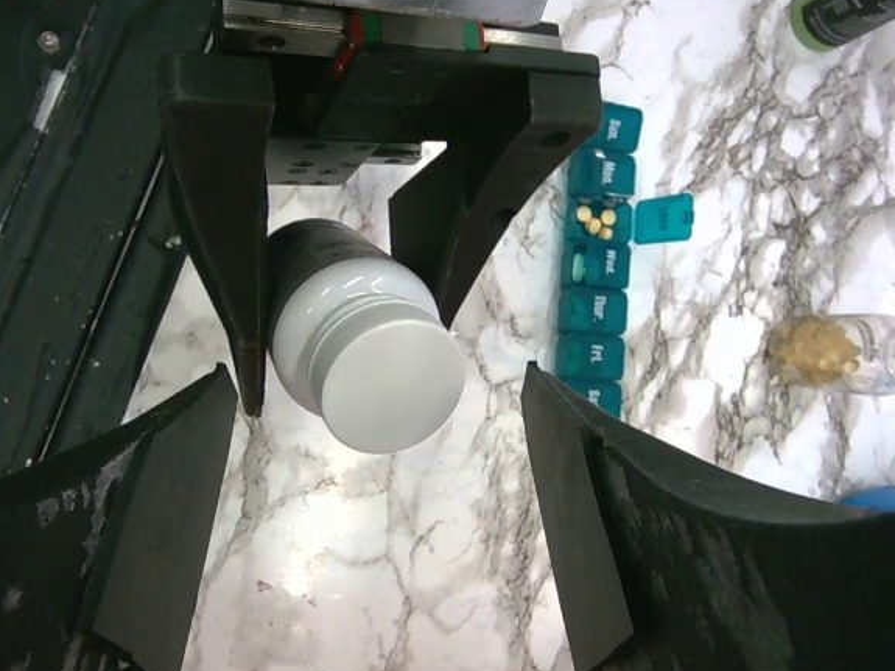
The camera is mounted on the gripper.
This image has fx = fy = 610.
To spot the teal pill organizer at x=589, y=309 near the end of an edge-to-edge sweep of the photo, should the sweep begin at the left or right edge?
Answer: left
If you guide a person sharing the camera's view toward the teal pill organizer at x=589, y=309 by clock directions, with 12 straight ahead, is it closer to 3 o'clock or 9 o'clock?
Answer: 3 o'clock
